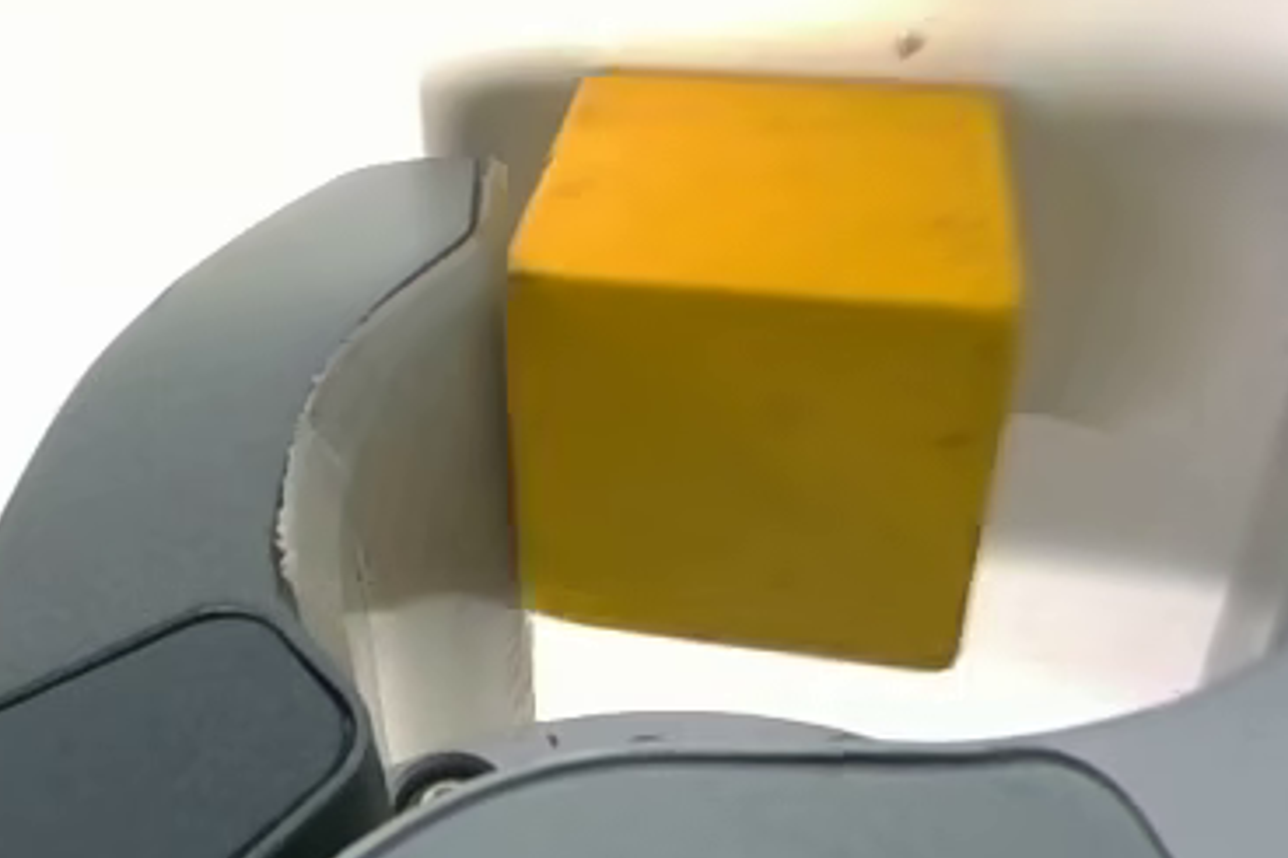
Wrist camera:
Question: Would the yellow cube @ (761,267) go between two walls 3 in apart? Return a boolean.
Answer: true

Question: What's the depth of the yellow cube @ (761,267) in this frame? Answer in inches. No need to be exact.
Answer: 4 in

